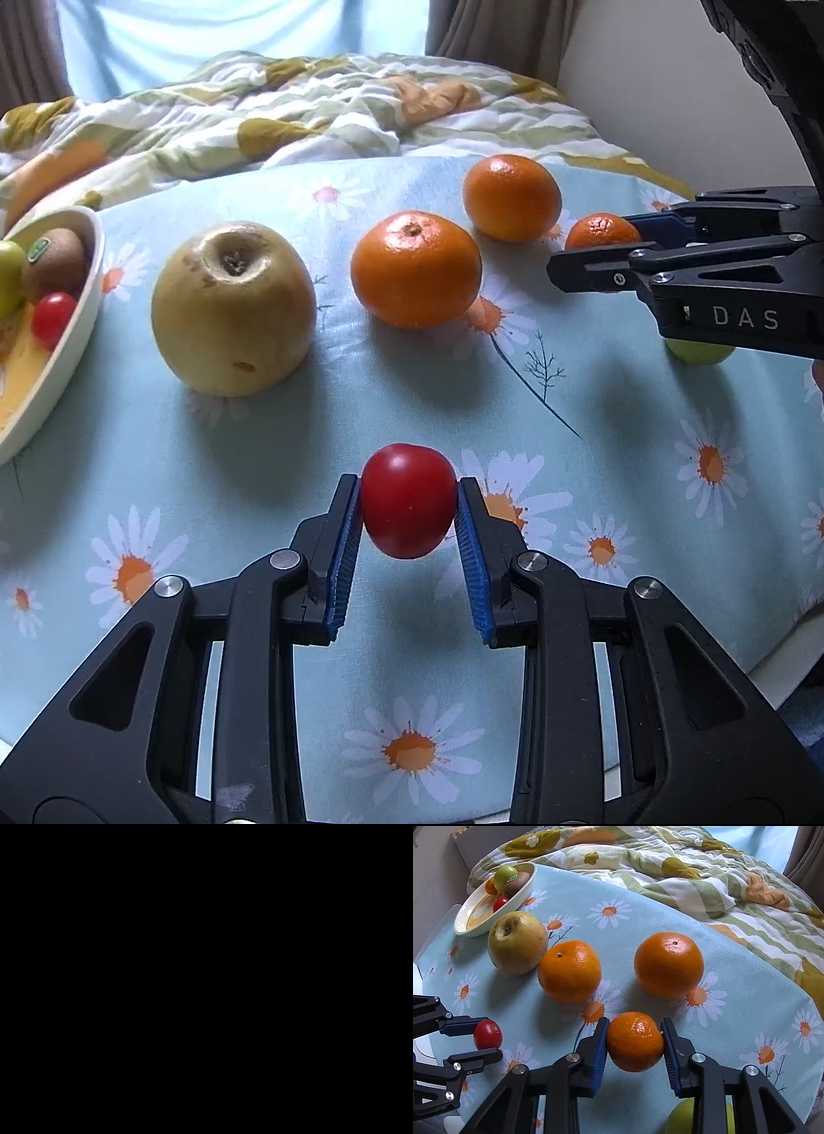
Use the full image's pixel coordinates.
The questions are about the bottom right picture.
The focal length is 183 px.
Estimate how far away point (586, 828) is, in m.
0.64
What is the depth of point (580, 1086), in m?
0.06
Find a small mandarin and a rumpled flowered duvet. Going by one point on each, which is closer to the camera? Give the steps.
Small mandarin: pixel (635, 1042), depth ~ 9.3 cm
Rumpled flowered duvet: pixel (663, 855), depth ~ 55.0 cm
Depths: 9.3 < 55.0
Answer: small mandarin
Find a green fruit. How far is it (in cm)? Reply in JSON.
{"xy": [680, 1127], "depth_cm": 8.4}
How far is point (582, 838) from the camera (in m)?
0.66
